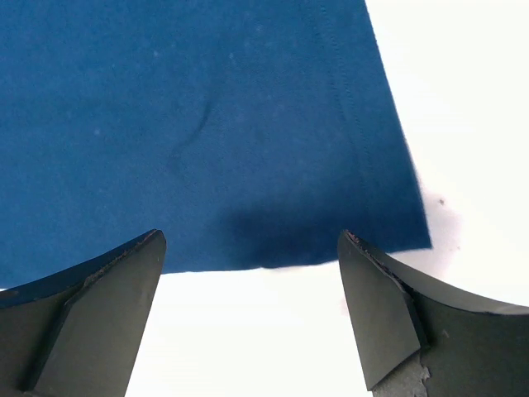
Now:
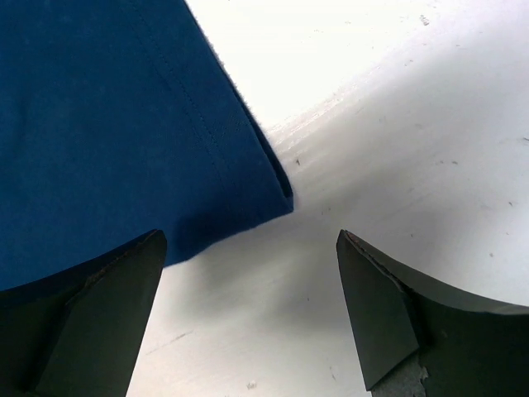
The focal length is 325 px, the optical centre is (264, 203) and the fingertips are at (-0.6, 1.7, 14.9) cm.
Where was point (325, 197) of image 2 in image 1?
[458, 237]
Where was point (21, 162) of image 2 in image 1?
[190, 150]
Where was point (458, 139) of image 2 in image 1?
out of view
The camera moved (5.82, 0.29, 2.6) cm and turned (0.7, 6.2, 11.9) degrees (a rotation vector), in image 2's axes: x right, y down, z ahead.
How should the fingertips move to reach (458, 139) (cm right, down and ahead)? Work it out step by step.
Match in image 1: out of view, so can't triangulate
Estimated depth ≈ 13.5 cm
Right of the camera = (x − centre x) × depth ÷ focal length = (458 − 264) × 13.5 ÷ 325 = 8.1 cm
Down from the camera = (y − centre y) × depth ÷ focal length = (139 − 203) × 13.5 ÷ 325 = -2.7 cm
Offset = (right, down, depth) − fingertips = (8.1, -2.7, 13.5) − (-0.6, 1.7, 14.9) = (8.7, -4.4, -1.4) cm
Between the fingers? no
